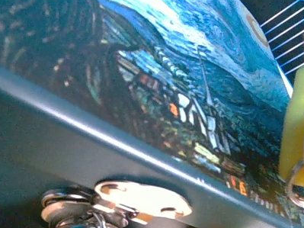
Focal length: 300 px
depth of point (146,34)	0.069 metres
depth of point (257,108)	0.101 metres
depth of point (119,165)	0.049 metres
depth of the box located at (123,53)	0.058 metres
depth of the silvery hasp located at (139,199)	0.058 metres
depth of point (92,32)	0.054 metres
